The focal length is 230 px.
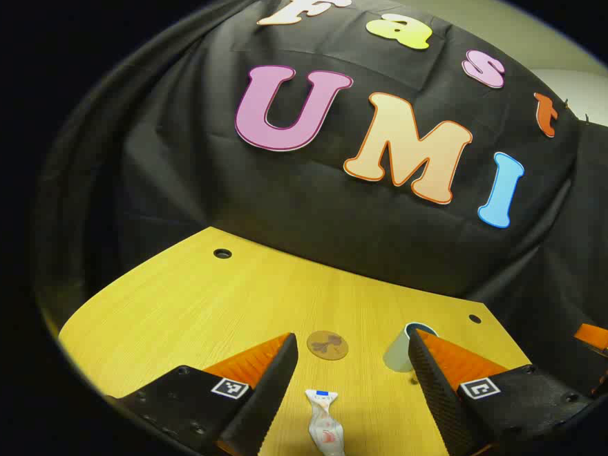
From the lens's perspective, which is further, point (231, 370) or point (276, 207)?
point (276, 207)

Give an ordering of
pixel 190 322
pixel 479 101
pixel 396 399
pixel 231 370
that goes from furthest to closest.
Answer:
pixel 479 101 > pixel 190 322 > pixel 396 399 > pixel 231 370

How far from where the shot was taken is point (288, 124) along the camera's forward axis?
538 millimetres

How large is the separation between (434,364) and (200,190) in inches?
28.68

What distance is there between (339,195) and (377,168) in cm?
13.3

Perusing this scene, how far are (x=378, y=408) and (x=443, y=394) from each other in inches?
11.49

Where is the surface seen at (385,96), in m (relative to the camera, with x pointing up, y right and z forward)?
(0.414, 0.193, 0.474)

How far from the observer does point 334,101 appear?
49.9 cm

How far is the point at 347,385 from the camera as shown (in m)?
0.273

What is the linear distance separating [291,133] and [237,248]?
39.5cm

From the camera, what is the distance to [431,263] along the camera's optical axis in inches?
24.12

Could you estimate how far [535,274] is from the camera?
48.1 centimetres

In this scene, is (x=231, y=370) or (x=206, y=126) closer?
(x=231, y=370)

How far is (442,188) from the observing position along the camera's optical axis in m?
0.533

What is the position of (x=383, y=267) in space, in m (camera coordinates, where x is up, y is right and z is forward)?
(-0.143, 0.246, 0.653)

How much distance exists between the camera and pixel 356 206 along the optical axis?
1.967ft

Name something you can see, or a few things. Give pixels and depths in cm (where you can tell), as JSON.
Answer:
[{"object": "round brown coaster", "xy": [328, 345], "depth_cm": 36.6}, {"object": "toothpaste", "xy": [326, 425]}, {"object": "yellow desk", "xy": [189, 305], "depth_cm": 37.0}, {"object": "pale cup", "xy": [403, 347], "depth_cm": 30.0}]

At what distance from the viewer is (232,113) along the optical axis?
0.548 m
